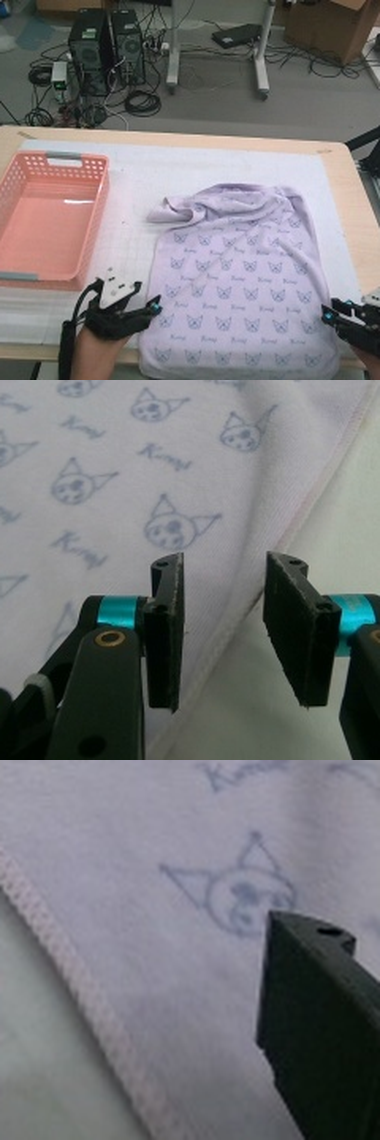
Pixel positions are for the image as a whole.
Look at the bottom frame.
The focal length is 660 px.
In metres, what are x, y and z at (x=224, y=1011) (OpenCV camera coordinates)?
(0.005, 0.010, 0.113)

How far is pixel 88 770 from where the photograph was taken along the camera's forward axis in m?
0.16

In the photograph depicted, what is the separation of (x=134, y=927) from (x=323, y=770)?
8.4cm

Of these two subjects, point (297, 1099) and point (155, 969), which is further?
point (155, 969)

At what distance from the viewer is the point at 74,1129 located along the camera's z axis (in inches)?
4.27

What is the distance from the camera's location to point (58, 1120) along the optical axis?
108 millimetres

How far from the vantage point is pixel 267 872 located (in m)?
0.15

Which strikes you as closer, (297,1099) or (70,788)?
(297,1099)

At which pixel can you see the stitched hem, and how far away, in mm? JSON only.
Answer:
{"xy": [58, 945], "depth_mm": 127}

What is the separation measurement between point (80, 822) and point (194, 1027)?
63mm

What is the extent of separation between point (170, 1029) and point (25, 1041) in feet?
0.09

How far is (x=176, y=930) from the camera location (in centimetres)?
12.5

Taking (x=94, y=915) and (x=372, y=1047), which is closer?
(x=372, y=1047)

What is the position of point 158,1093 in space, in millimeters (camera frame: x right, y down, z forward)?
(-6, 25, 116)

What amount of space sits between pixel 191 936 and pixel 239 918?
0.01 metres

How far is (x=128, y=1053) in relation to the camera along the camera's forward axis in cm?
11.9

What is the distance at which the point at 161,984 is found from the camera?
11.3 cm

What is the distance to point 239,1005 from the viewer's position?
0.377 feet
